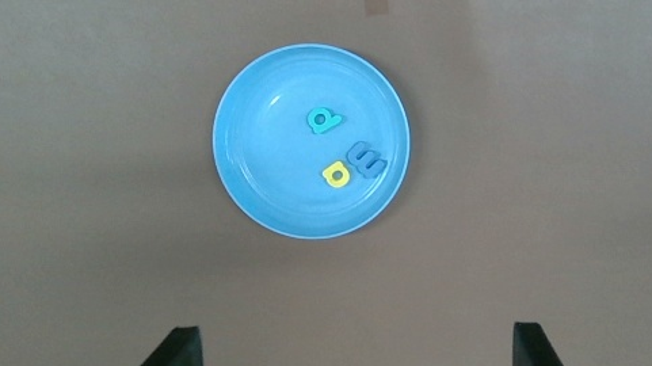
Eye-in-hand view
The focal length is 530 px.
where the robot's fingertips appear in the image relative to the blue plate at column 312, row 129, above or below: below
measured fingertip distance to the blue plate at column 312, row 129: 39.6 cm
